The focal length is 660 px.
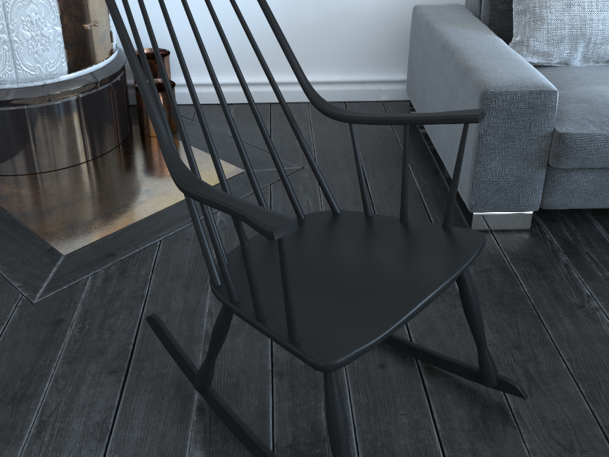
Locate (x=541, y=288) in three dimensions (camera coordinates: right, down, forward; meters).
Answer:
(0.65, 0.16, 1.89)

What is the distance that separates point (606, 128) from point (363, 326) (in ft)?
3.91

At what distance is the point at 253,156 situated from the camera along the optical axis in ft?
8.41

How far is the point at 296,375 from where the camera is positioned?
160 cm

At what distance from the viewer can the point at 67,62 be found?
2.32 meters

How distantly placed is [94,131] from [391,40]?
4.47 ft

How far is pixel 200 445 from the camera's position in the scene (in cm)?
144

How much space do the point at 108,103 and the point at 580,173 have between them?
1.70 metres

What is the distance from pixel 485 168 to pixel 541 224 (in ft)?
1.09

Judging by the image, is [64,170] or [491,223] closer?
[491,223]

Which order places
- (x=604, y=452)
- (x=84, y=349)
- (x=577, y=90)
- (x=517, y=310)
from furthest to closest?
1. (x=577, y=90)
2. (x=517, y=310)
3. (x=84, y=349)
4. (x=604, y=452)

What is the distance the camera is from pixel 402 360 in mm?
1649

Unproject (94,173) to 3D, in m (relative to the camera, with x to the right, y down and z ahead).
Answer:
(-0.78, -0.20, 2.44)

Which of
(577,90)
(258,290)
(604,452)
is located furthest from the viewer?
(577,90)

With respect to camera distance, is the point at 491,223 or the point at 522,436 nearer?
the point at 522,436

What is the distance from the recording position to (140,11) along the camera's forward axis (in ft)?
9.17

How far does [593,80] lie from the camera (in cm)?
218

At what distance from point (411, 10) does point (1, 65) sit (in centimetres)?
171

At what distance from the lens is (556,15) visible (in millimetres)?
2202

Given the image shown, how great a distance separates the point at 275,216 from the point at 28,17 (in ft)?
5.36

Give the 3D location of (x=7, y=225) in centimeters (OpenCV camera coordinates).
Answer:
(-96, -1, 213)

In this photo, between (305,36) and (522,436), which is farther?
(305,36)

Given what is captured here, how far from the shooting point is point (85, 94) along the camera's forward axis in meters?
2.39
